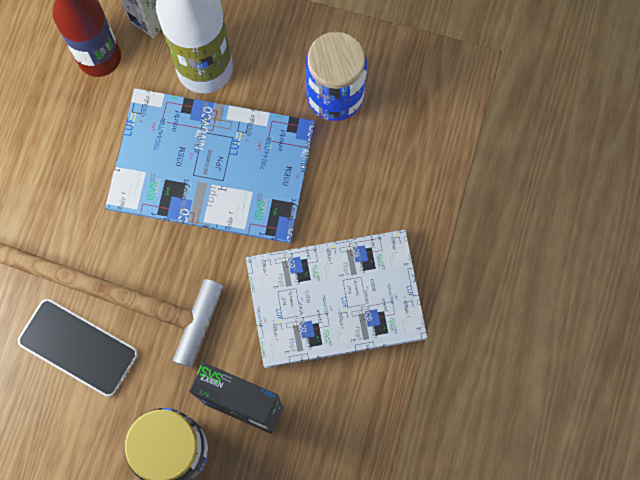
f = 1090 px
What's the distance to the phone at (78, 347) from the camera position?
A: 36cm B: 137cm C: 88cm D: 56cm
Answer:
B
If you measured from the camera, would the surface at (564, 233) or the hammer at (128, 298) be closer?
A: the hammer at (128, 298) B: the surface at (564, 233)
Answer:
A
how far away is the book at (211, 166) from the camera in this shot
A: 143cm B: 43cm C: 78cm D: 24cm
Answer:
A
Estimate the real-world distance between the surface at (363, 21) and the hammer at (128, 298).
A: 49cm B: 15cm C: 8cm D: 27cm
Answer:
A
which of the jar at (166, 446) and the surface at (363, 21) does the camera see from farther away
A: the surface at (363, 21) B: the jar at (166, 446)
Answer:
A
